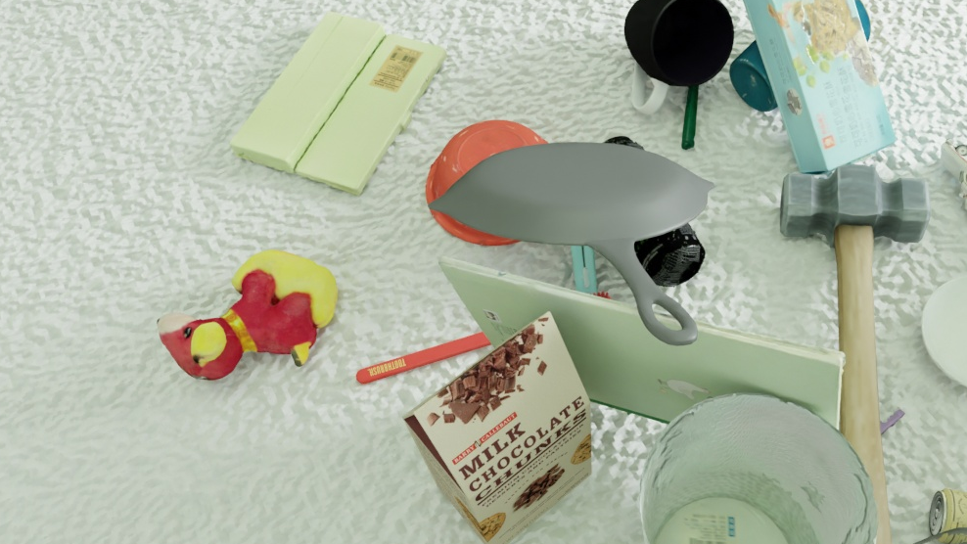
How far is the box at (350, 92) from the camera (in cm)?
85.1
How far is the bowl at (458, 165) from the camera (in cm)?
79.0
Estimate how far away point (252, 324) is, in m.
0.68
